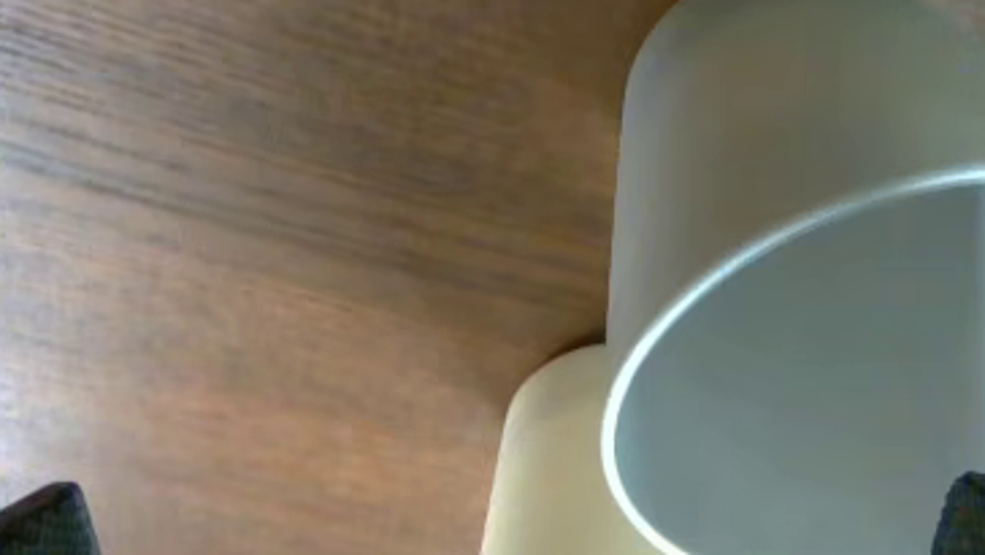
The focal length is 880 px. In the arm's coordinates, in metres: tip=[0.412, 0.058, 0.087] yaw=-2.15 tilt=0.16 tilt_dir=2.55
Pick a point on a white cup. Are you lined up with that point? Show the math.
White cup: at (937, 293)
Where the gripper would land: (528, 101)
Gap right in the image ≈ 0.071 m
Gap up in the image ≈ -0.014 m
Image right, in the arm's axes = (cos(yaw), sin(yaw)) = (cos(-2.15), sin(-2.15)) = (-0.547, -0.837)
Image up, in the arm's axes = (-sin(yaw), cos(yaw)) = (0.837, -0.547)
Move = gap right · image right + gap up · image up = 0.071 · (-0.547, -0.837) + (-0.014) · (0.837, -0.547) = (-0.051, -0.052) m
Goal = tip + move = (0.412, 0.058) + (-0.051, -0.052) = (0.361, 0.006) m
Length of the move = √((-0.051)² + (-0.052)²) = 0.073 m
Lined up (within 0.02 m)? 0.073 ≥ 0.02, so no
